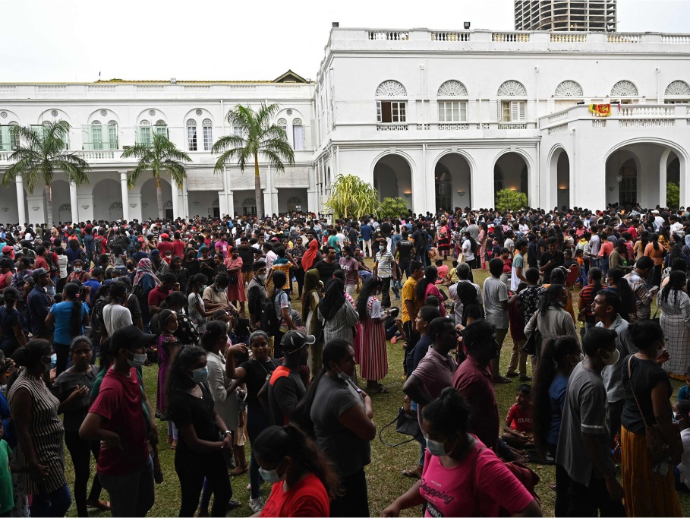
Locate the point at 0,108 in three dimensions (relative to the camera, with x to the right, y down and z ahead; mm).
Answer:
(-21247, -9243, 36842)

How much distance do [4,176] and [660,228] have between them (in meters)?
32.7

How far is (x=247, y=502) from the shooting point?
4.98m

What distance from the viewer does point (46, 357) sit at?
4.10 metres

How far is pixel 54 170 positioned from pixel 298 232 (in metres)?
22.5

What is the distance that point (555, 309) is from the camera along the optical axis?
595 cm

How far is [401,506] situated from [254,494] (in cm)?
212

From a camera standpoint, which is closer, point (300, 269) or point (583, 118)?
point (300, 269)

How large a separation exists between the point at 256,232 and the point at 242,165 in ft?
50.6

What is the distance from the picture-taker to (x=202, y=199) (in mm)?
39645

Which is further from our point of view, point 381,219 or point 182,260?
point 381,219

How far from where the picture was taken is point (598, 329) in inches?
150

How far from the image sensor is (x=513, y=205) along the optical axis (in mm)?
30492

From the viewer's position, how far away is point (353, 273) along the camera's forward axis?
10.6 meters

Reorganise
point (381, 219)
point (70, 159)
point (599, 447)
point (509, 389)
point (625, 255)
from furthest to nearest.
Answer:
point (70, 159)
point (381, 219)
point (625, 255)
point (509, 389)
point (599, 447)

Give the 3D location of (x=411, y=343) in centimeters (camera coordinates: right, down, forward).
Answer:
(73, 93, 657)

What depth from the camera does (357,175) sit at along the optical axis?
29034 mm

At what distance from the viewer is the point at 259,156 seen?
122 ft

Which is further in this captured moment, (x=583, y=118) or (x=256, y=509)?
(x=583, y=118)

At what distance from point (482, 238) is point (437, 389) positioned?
526 inches

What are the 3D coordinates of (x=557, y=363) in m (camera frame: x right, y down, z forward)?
(1.41, 0.69, 3.99)

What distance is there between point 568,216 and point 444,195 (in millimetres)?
12512

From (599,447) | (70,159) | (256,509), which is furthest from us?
(70,159)
